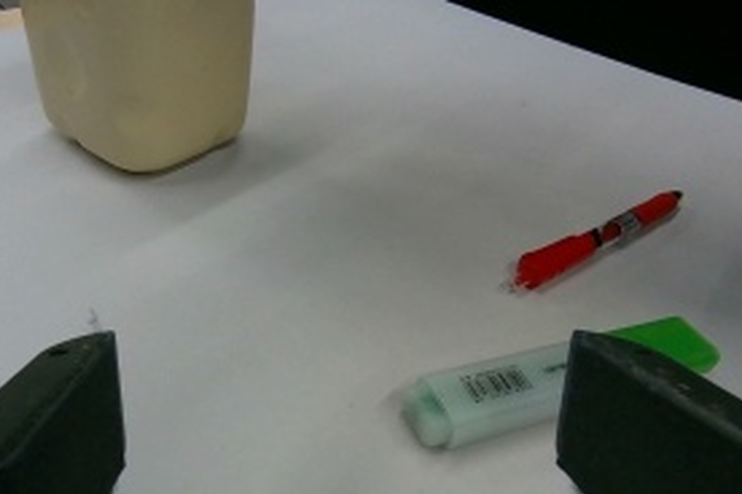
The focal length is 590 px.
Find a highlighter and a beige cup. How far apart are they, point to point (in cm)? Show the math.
Highlighter: at (482, 398), depth ≈ 18.5 cm
Beige cup: at (143, 60), depth ≈ 23.4 cm
Difference across the image ≈ 17.7 cm
Depth difference = 23.4 - 18.5 = 4.9 cm
Straight-line distance = sqrt(difference across the image^2 + depth difference^2) = sqrt(17.7^2 + 4.9^2) = 18.4 cm
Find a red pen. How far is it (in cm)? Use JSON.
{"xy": [555, 259], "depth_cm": 25.4}
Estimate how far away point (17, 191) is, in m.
0.26
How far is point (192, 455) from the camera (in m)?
0.18
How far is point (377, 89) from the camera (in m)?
0.39
